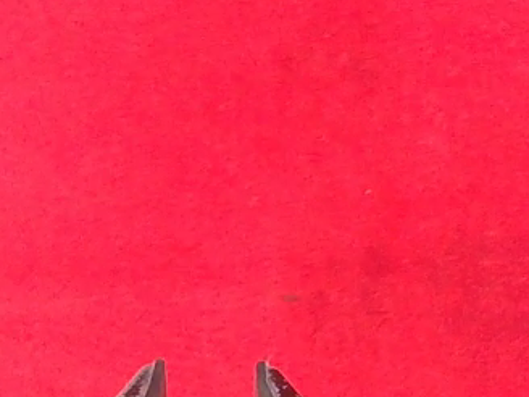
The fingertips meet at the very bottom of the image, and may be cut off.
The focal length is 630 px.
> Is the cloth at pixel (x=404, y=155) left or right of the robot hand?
For the cloth at pixel (x=404, y=155), it's right.
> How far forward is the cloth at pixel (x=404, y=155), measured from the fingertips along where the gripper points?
Looks like 0.071 metres.
